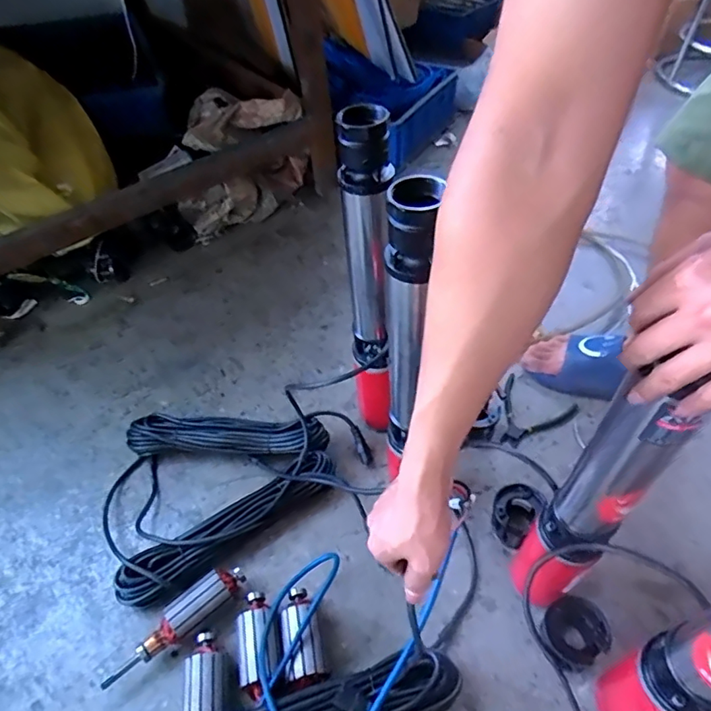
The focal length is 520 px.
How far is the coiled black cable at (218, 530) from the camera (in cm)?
85.2
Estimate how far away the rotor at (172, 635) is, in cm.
70.1
